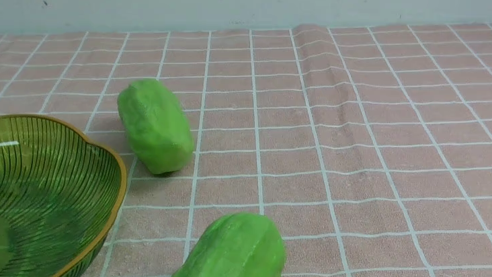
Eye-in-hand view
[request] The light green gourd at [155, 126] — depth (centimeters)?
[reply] 43 cm
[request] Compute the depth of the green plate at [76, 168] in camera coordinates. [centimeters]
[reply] 43 cm
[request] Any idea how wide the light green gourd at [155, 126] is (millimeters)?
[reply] 47 mm
